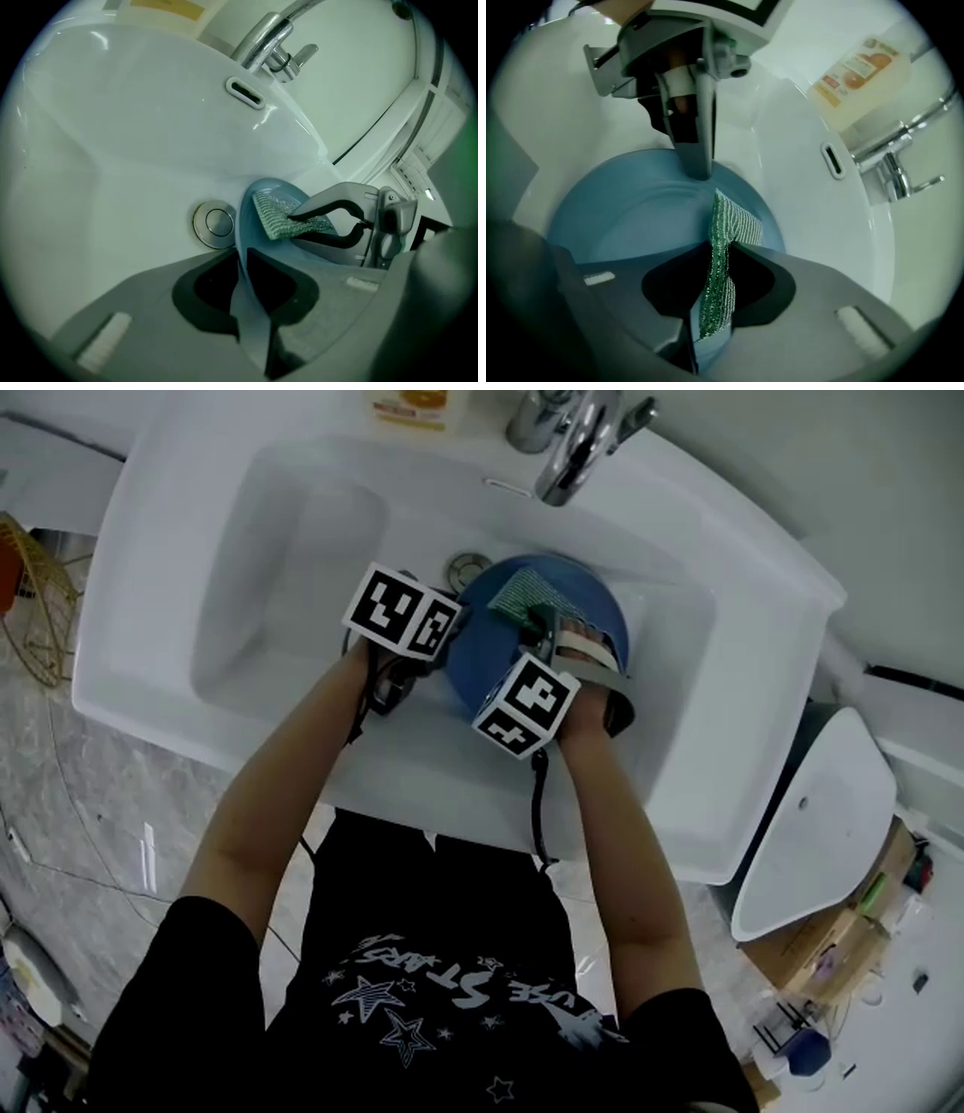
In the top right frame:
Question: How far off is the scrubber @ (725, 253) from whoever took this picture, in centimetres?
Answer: about 10.0 cm

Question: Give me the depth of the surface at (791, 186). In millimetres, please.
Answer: about 155 mm

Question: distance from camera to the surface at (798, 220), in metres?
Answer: about 0.136 m

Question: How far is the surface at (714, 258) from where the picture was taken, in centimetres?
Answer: about 9.6 cm

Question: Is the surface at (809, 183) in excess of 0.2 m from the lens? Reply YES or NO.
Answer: NO

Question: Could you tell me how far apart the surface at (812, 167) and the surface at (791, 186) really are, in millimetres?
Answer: about 41 mm

